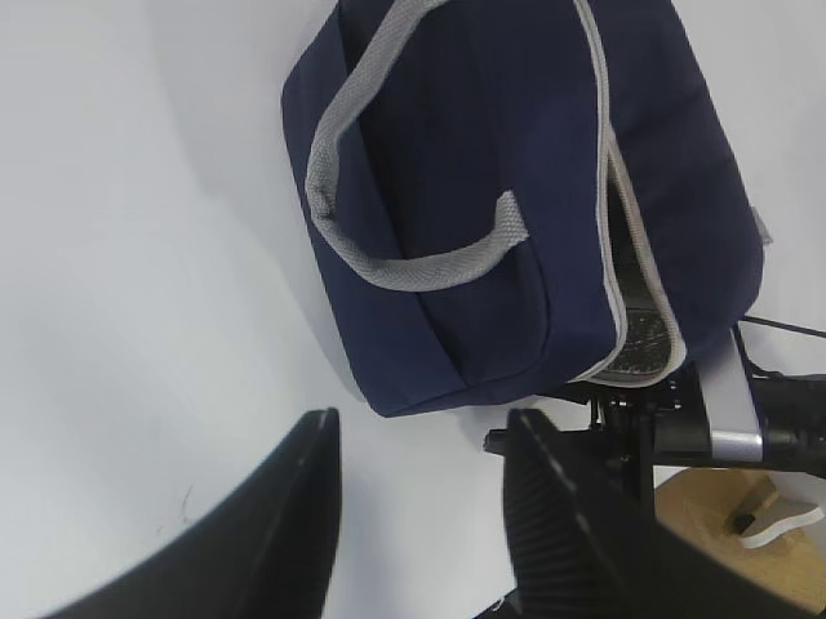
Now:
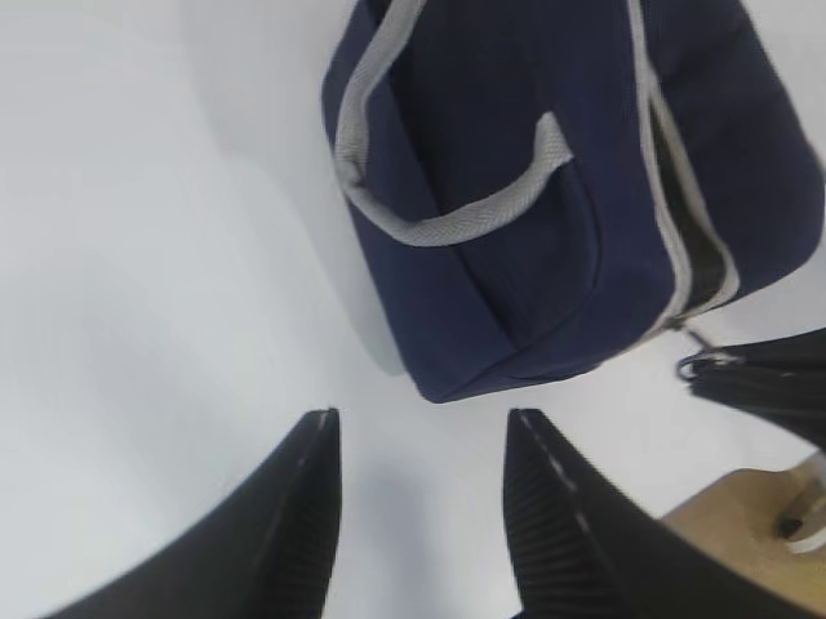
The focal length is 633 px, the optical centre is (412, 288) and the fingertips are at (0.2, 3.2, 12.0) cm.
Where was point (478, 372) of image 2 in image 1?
[427, 397]
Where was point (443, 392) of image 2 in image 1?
[393, 409]
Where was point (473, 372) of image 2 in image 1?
[423, 396]
